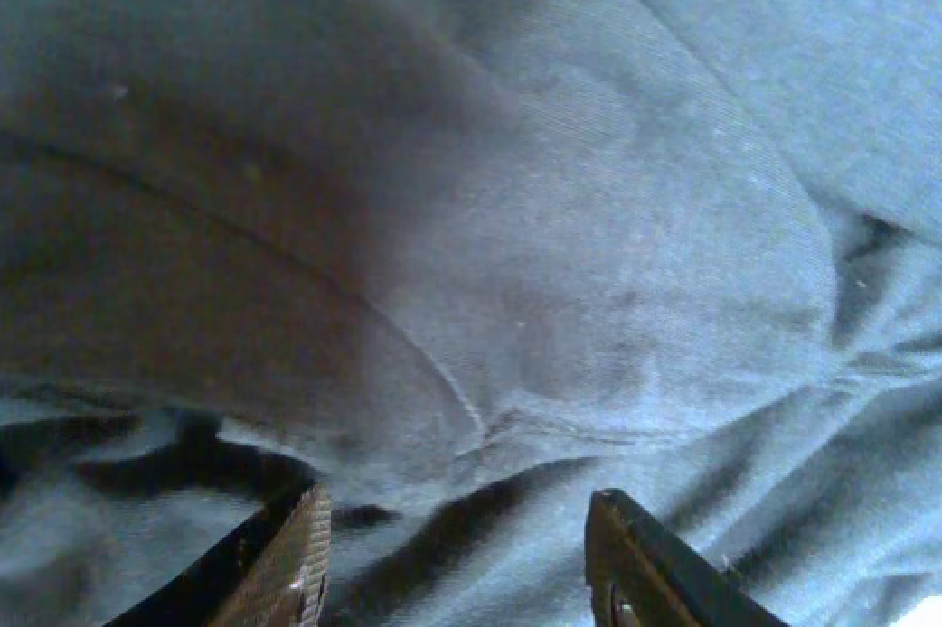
depth from camera for the garment at column 483, row 246 11.5cm
Find the left/right offset of the garment at column 483, row 246 relative to the tips of the gripper. Right by 0.5cm
